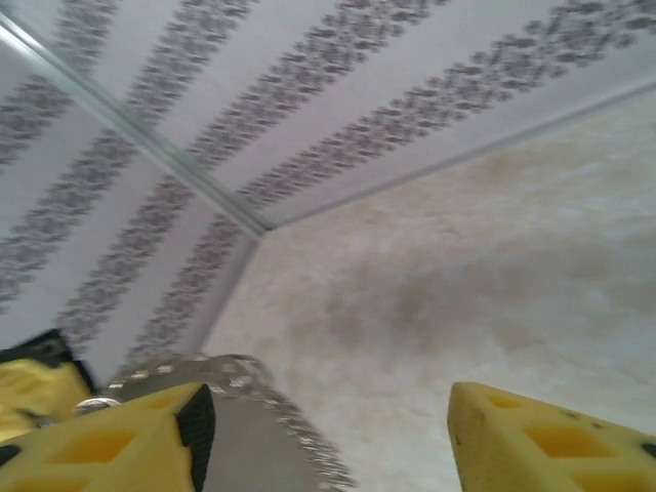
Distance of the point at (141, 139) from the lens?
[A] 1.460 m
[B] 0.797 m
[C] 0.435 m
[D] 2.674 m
[B] 0.797 m
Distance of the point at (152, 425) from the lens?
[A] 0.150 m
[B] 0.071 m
[B] 0.071 m
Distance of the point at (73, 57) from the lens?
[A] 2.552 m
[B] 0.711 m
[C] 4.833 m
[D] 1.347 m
[B] 0.711 m
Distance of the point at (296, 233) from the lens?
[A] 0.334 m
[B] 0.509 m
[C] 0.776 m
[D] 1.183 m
[C] 0.776 m
